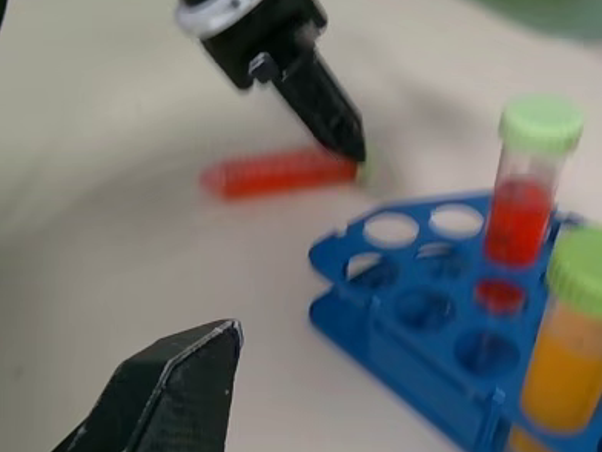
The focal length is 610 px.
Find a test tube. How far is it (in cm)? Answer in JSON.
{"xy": [538, 125], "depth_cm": 25.2}
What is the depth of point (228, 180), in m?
0.386
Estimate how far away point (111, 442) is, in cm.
6.3
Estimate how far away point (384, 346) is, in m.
0.284
